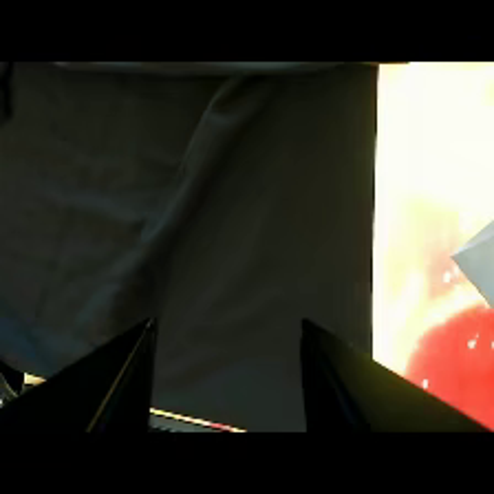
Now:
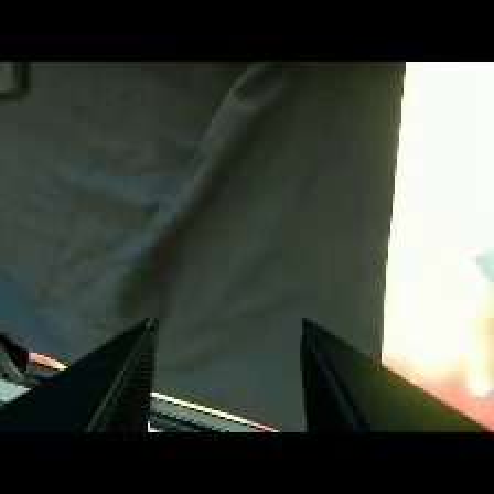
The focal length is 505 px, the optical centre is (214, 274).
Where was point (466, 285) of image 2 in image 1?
[447, 283]
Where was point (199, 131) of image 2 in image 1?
[180, 147]
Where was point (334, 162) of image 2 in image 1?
[312, 171]
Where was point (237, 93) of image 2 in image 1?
[214, 110]
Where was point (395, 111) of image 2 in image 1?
[368, 119]
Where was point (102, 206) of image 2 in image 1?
[90, 225]
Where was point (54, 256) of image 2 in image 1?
[44, 278]
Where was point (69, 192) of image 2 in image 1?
[56, 214]
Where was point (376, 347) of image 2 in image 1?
[364, 349]
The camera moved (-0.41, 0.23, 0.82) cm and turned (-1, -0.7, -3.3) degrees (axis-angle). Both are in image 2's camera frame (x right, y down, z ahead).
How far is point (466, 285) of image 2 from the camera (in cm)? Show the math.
Match in image 1: (447, 283)
Lens distortion: small
Without the rotation = (447, 283) rotated by (1, 0.7, 3.3) degrees = (454, 288)
Parallax in x = 454 - 466 = -12 px
Pixels from centre = 454 - 214 = 240 px
Depth = (focal length * move right - pixels from centre * move ahead) / parallax = (505 * (-0.41) - 240 * 0.82) / (-12) = (-207.05 - 196.8) / (-12) = -403.85 / (-12) = 33.7 cm
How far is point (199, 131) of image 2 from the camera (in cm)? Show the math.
Match in image 1: (180, 147)
Lens distortion: small
Without the rotation = (180, 147) rotated by (1, 0.7, 3.3) degrees = (194, 136)
Parallax in x = 194 - 199 = -5 px, too small to triangulate
Estimated depth: about 43.1 cm
